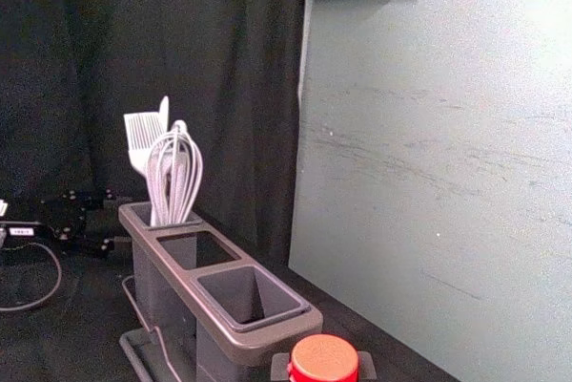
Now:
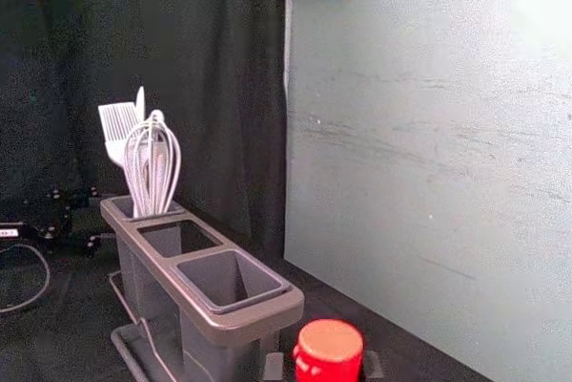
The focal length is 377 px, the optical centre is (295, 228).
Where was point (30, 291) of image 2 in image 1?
[40, 291]
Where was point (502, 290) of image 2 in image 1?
[507, 312]
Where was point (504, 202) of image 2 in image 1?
[513, 225]
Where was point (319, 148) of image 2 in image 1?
[330, 160]
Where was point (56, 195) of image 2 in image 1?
[72, 196]
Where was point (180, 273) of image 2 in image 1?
[201, 287]
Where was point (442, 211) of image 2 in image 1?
[450, 230]
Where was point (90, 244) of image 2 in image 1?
[103, 247]
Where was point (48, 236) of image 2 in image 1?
[63, 237]
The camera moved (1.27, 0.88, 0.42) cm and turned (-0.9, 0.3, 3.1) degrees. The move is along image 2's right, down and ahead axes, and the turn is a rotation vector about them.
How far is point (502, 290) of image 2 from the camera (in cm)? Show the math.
Same point in image 1: (507, 312)
Lens distortion: small
Corrected for the turn = (507, 312) rotated by (0.9, -0.3, -3.1) degrees = (508, 294)
Disparity in x = 508 - 502 = 6 px, too small to triangulate
Estimated depth ≈ 65.0 cm
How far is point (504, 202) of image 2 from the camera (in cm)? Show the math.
Same point in image 1: (513, 225)
Lens distortion: small
Corrected for the turn = (513, 225) rotated by (0.9, -0.3, -3.1) degrees = (510, 207)
Disparity in x = 510 - 504 = 6 px, too small to triangulate
Estimated depth ≈ 61.7 cm
